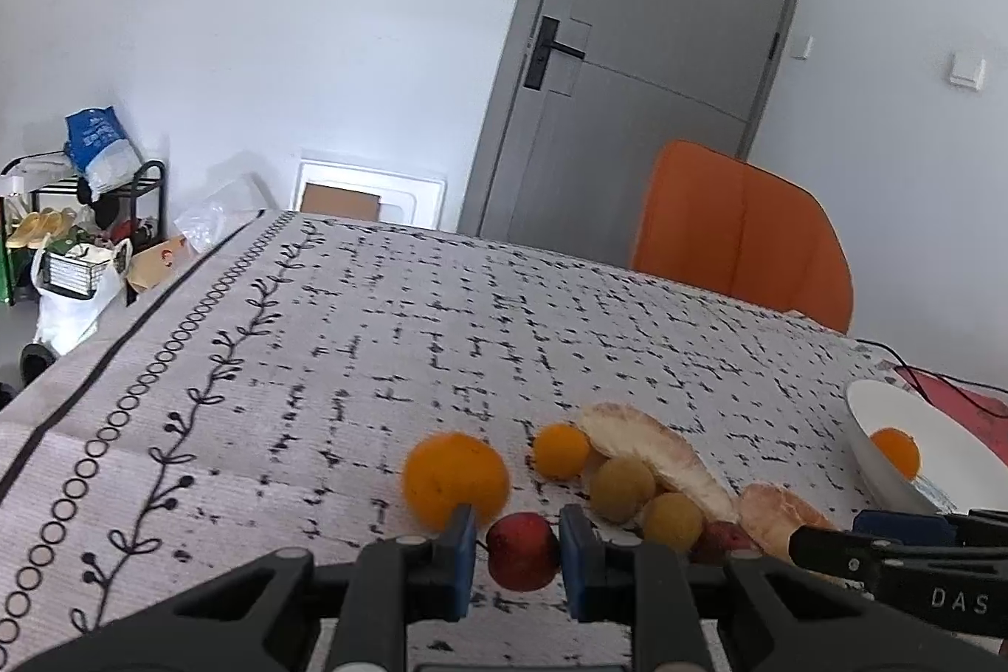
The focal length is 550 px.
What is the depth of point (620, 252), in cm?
178.5
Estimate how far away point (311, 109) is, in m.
1.417
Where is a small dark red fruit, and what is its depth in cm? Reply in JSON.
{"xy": [524, 548], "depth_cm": 12.6}
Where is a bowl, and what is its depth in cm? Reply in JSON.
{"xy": [962, 475], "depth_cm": 33.7}
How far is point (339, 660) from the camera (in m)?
0.062
